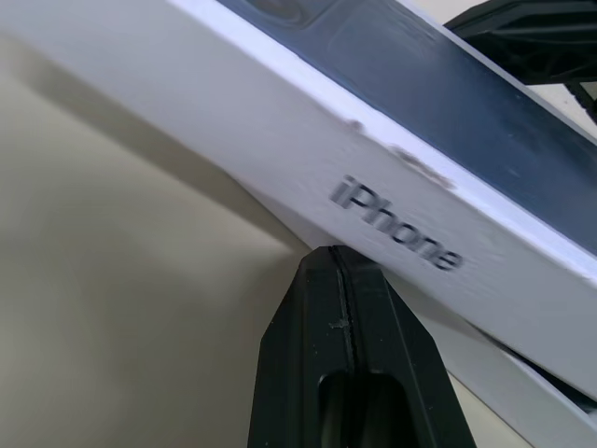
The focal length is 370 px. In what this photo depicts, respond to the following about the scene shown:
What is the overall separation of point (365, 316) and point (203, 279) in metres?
0.046

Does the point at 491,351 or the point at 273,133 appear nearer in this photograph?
the point at 273,133

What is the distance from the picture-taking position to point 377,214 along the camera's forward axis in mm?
67

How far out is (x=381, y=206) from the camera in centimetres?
6.6

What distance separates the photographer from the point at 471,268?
0.066m

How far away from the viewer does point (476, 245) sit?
0.063 m

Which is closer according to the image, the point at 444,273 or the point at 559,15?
the point at 444,273

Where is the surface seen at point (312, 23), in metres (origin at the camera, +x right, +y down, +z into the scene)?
(0.003, -0.045, 0.081)

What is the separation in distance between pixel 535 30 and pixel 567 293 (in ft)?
0.340

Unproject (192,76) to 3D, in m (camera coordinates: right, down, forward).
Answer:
(-0.018, -0.026, 0.063)

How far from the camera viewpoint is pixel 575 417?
0.288 feet

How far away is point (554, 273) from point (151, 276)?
83mm

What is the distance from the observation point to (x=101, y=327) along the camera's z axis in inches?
3.16

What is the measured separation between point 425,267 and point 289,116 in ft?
0.125

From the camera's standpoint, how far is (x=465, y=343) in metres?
0.088

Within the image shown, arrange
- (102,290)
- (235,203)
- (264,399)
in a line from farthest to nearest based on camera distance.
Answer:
(235,203), (102,290), (264,399)

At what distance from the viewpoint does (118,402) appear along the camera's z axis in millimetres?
75

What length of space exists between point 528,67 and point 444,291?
4.30 inches

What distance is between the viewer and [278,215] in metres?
0.111

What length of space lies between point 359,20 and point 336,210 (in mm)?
63

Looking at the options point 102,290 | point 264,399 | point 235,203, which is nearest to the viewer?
point 264,399

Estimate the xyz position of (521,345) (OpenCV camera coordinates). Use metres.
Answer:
(0.046, 0.025, 0.076)

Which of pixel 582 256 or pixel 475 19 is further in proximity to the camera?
pixel 475 19
